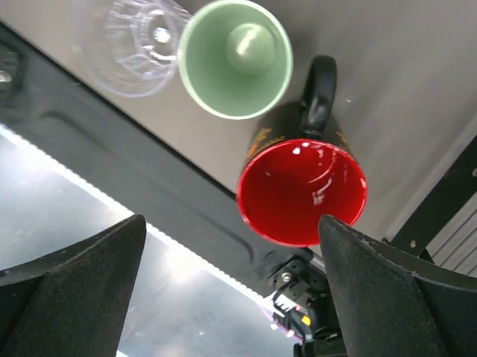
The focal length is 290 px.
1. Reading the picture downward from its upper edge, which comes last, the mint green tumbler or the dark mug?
The dark mug.
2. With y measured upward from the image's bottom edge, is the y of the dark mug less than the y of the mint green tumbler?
Yes.
